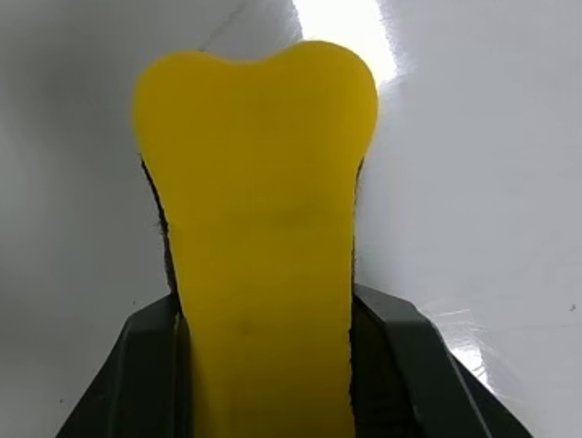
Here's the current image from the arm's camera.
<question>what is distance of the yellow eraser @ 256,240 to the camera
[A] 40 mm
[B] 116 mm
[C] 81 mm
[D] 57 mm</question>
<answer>[C]</answer>
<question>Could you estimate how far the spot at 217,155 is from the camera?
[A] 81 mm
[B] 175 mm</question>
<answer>[A]</answer>
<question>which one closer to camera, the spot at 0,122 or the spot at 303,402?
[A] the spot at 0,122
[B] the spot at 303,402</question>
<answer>[B]</answer>
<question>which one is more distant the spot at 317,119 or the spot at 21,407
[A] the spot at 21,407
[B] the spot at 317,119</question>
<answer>[A]</answer>
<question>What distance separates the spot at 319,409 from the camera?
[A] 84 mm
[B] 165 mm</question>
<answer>[A]</answer>
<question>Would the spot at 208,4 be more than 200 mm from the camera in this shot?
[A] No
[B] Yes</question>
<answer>[A]</answer>
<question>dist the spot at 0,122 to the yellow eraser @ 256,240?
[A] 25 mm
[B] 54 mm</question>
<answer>[B]</answer>
